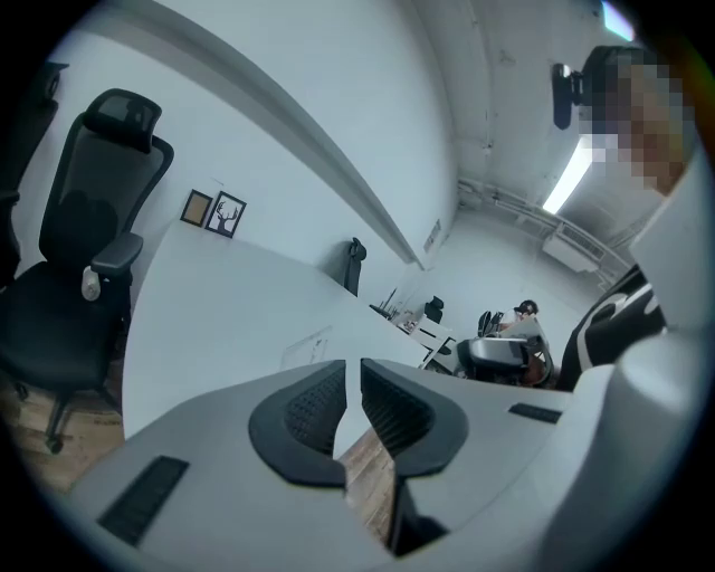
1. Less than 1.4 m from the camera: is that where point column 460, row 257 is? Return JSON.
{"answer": false}
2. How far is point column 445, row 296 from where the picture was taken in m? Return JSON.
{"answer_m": 2.84}
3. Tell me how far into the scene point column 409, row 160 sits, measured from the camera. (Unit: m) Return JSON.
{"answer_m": 1.24}
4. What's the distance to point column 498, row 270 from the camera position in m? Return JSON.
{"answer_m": 2.44}
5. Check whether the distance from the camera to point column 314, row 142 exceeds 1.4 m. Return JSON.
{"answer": false}
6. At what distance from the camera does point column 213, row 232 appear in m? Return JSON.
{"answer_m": 0.66}
